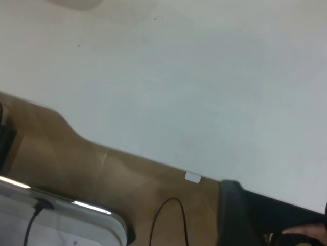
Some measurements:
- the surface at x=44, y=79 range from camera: 38.7cm
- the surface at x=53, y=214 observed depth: 82.7cm
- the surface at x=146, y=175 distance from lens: 105.6cm
